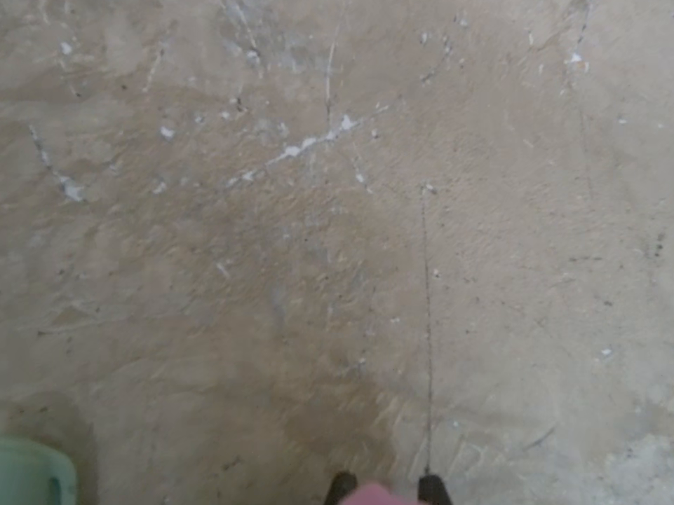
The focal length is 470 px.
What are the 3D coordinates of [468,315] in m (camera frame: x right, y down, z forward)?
(0.034, 0.015, 0.117)

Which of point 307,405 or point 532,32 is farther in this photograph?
point 532,32

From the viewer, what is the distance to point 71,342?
0.103 metres

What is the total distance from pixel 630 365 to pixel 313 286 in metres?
0.089

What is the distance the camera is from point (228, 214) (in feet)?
0.369

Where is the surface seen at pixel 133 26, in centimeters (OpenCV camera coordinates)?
(-4.8, -5.1, 11.7)

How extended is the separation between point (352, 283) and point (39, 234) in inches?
2.64

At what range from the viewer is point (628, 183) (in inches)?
5.21

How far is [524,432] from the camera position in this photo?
0.375 feet

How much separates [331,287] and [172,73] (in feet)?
0.200

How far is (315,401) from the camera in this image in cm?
10.8

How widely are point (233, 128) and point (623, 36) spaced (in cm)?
12.5

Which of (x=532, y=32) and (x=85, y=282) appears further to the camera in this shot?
(x=532, y=32)

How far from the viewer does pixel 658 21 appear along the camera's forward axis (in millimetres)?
145

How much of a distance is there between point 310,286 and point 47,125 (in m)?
0.066

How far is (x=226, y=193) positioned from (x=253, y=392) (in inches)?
1.68

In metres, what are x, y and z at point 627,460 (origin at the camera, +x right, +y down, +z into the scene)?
(0.076, 0.051, 0.117)

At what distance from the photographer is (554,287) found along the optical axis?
12.3 cm

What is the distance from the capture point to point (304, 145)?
11.8 cm

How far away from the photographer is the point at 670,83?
14.2cm

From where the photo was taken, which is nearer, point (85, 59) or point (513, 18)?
point (85, 59)
